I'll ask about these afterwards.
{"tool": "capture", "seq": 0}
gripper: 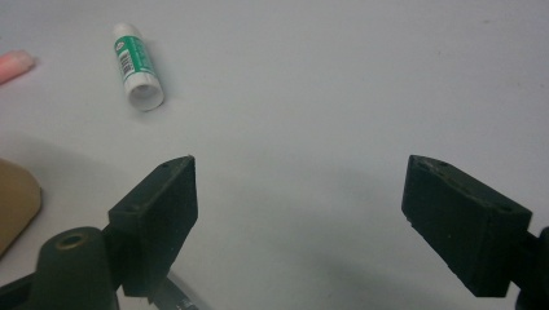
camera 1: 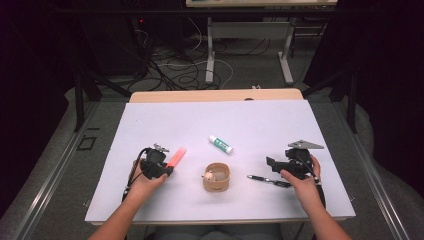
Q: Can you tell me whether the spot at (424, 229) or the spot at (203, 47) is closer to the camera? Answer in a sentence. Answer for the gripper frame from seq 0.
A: Out of the spot at (424, 229) and the spot at (203, 47), closest to the camera is the spot at (424, 229).
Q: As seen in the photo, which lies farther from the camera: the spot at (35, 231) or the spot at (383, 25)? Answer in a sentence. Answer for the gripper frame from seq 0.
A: Of the spot at (35, 231) and the spot at (383, 25), the one farther from the camera is the spot at (383, 25).
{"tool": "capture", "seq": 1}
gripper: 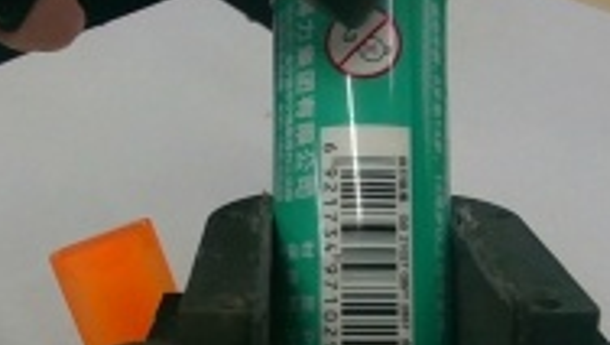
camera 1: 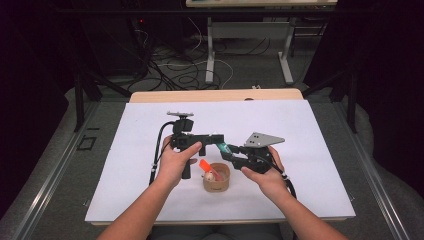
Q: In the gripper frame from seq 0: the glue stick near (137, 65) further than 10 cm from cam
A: Yes
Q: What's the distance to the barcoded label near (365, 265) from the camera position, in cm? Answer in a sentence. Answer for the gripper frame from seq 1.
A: From the lens, the barcoded label near (365, 265) is about 8.6 cm away.
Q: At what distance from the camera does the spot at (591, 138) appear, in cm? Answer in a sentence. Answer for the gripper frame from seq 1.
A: The spot at (591, 138) has a depth from the camera of 35.3 cm.
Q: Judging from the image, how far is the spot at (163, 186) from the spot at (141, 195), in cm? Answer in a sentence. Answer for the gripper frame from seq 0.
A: The estimated distance from the spot at (141, 195) to the spot at (163, 186) is 0.6 cm.
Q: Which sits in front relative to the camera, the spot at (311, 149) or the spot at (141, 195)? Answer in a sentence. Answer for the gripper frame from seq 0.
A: Between the spot at (311, 149) and the spot at (141, 195), the one closer to the camera is the spot at (141, 195).
